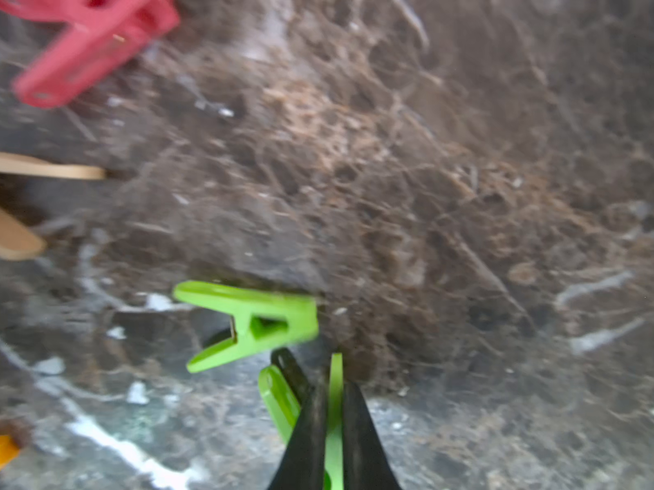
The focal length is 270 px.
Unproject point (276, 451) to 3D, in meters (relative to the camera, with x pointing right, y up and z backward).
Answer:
(-0.020, -0.077, -0.111)

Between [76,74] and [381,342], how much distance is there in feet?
0.429

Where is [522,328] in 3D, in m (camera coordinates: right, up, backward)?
(0.067, -0.026, -0.092)

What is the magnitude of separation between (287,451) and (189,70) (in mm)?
110

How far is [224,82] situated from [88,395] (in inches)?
5.11

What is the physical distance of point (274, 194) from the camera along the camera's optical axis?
9.5 cm

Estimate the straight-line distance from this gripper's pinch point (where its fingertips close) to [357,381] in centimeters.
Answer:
1.1

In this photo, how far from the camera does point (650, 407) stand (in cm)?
9.2

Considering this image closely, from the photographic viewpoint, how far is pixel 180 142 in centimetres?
9.6

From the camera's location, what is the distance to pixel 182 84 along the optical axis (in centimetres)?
9.3

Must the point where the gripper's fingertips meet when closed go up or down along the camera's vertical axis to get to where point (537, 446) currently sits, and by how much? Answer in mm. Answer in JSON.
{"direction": "down", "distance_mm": 18}

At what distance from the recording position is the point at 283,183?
0.094 m

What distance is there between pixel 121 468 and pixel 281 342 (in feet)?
0.323

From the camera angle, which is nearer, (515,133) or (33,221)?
(515,133)

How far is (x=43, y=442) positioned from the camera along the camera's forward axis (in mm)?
124

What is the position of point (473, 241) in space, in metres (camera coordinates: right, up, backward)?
(0.049, 0.001, -0.090)

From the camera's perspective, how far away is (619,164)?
0.268 feet

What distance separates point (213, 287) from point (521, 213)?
106 mm

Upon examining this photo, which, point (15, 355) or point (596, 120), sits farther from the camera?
point (15, 355)

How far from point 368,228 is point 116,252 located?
94 mm

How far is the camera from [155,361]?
0.111 meters

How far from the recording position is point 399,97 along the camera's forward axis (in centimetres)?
8.6

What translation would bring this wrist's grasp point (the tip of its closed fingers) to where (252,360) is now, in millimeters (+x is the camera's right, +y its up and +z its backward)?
(-31, 9, -10)

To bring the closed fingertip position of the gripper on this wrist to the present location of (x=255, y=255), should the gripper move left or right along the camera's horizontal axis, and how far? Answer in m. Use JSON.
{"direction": "left", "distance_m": 0.028}

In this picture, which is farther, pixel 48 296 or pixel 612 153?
pixel 48 296
